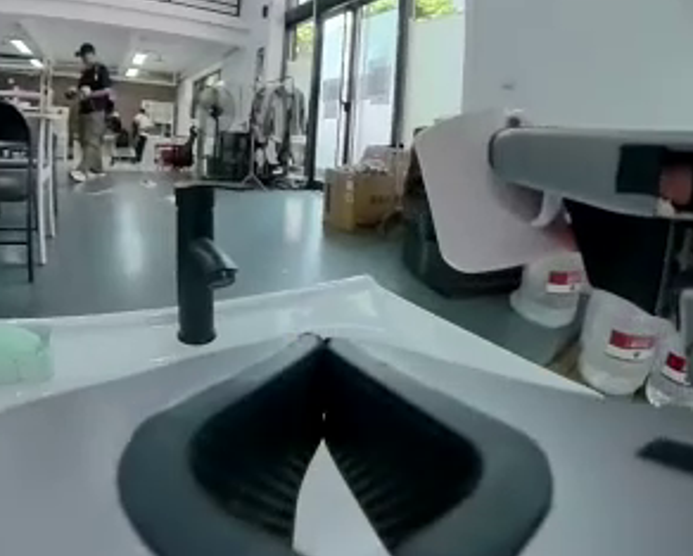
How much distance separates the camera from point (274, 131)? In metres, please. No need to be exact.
4.2 metres
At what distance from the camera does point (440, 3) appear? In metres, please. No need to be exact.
2.6 metres
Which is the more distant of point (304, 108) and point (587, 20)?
point (304, 108)
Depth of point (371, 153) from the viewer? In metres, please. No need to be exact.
3.0 metres
